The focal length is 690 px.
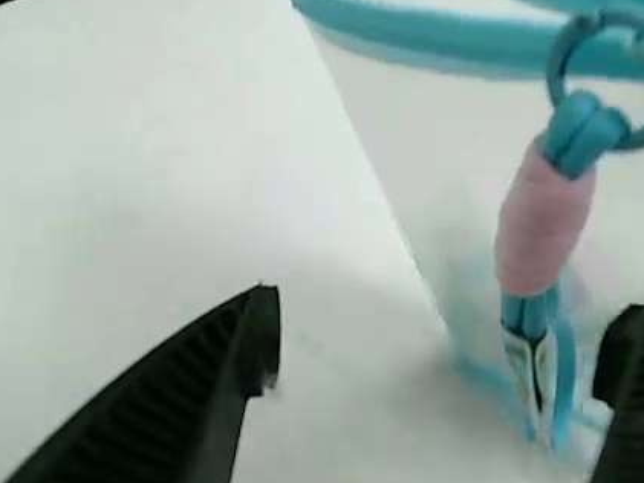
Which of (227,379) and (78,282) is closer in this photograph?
(227,379)

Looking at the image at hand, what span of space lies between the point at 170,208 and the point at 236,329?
0.231 metres

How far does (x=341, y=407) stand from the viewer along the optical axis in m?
0.309

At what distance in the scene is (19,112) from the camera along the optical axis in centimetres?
35.6

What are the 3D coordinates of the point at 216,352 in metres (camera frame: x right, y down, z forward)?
(-0.017, 0.018, 0.112)

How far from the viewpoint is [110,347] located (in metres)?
0.315

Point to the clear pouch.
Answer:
[436,144]

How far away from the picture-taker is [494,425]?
30.9 cm

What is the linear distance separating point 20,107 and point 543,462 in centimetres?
30.4

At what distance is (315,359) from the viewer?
12.46 inches

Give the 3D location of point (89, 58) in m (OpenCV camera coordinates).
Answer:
(-0.126, -0.099, 0.369)

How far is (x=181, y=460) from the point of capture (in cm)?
9.0

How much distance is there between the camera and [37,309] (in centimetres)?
32.0

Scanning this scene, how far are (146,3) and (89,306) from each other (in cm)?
17.6

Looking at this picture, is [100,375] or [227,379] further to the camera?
[100,375]

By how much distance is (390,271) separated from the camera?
1.092 ft

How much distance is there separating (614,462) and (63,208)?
0.984ft
